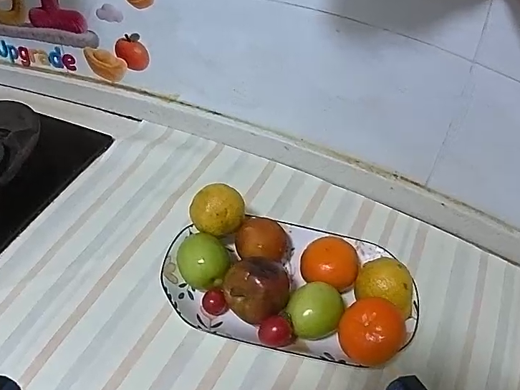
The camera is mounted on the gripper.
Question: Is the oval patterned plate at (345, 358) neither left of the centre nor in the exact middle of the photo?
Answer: yes

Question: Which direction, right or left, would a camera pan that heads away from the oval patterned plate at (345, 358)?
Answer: left

